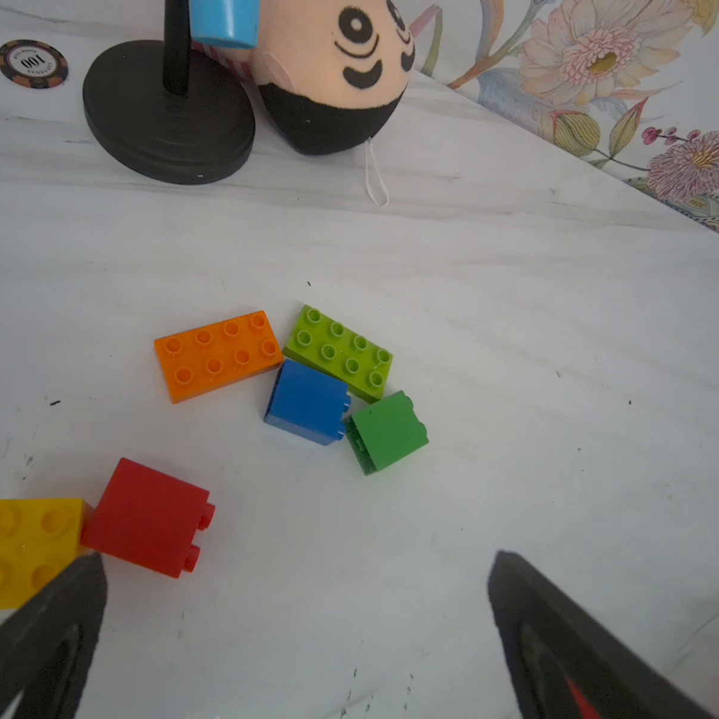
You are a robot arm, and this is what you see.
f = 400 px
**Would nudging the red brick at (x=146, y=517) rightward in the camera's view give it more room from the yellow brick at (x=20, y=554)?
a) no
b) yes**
b

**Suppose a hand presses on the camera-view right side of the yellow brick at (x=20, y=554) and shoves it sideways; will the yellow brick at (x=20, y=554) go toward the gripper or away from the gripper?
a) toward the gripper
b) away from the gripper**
b

